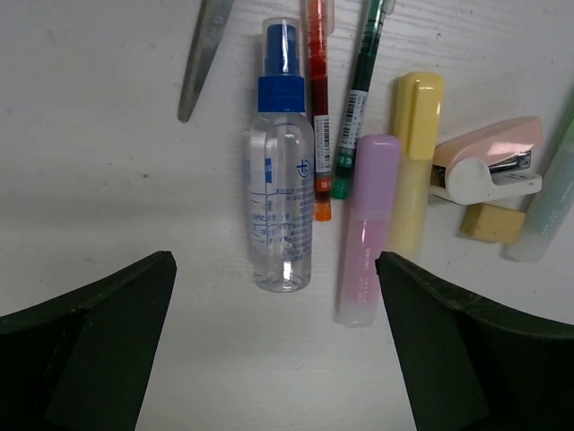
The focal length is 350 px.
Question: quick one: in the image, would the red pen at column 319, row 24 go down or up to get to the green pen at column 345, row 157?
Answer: down

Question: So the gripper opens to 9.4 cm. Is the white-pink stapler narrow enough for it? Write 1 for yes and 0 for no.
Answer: 1

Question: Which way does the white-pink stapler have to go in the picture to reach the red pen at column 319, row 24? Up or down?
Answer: up

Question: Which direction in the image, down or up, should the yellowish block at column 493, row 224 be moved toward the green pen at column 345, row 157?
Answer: up

